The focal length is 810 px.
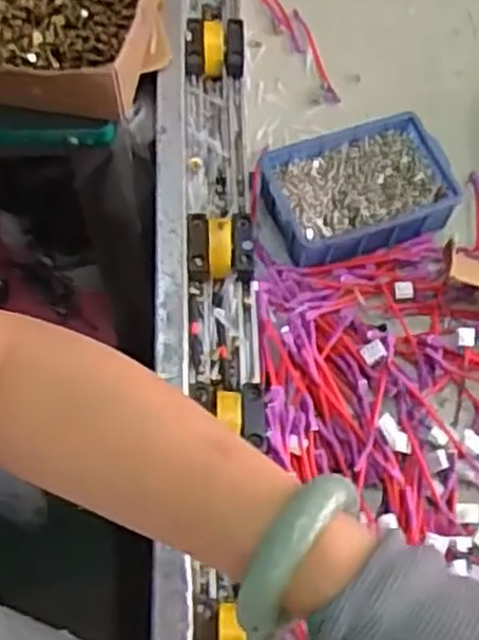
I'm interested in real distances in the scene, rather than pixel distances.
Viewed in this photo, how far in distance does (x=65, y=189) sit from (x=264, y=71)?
25.9cm

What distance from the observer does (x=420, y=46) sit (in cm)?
83.0

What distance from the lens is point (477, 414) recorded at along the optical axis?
62.2cm

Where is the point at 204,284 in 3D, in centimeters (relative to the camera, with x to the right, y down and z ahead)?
(-2.8, -2.7, 63.3)

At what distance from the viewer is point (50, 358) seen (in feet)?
1.17

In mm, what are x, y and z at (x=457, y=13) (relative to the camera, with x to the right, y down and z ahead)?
(224, -314, 853)

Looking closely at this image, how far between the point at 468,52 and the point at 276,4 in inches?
7.90

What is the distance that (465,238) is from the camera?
2.318ft

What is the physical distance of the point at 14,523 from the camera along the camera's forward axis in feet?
4.08

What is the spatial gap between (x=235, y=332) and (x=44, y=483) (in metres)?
0.28

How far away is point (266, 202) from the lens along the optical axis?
70.0cm

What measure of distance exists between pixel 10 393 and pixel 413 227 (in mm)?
433

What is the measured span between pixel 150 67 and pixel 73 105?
0.273 ft

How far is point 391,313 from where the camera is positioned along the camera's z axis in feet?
2.18

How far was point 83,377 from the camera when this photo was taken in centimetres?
35.2

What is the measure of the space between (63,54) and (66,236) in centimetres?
34.1

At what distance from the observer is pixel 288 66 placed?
2.676 feet

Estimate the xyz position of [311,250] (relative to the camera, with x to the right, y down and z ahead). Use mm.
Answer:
(58, -55, 658)
